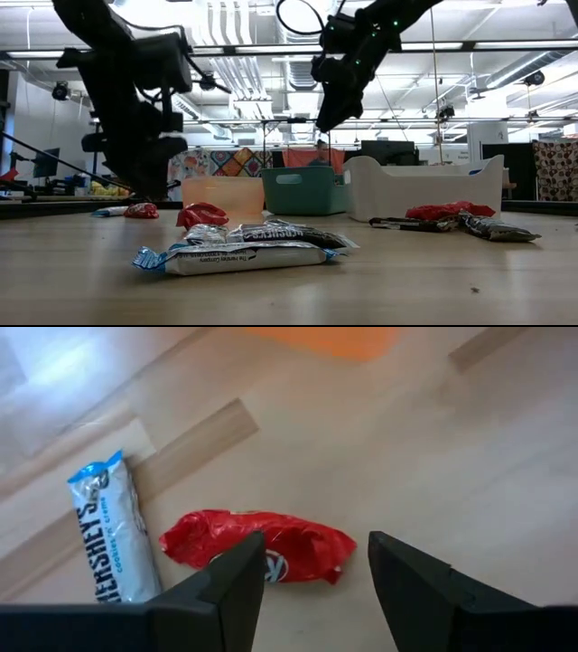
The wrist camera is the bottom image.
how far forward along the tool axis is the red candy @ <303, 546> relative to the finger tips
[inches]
The red candy @ <303, 546>: 0.6 in.
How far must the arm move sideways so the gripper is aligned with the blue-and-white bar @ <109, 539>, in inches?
My estimate is 3.8 in to the left.
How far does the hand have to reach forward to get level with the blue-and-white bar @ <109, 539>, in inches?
About 1.0 in, forward only.
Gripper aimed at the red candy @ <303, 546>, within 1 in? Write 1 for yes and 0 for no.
1
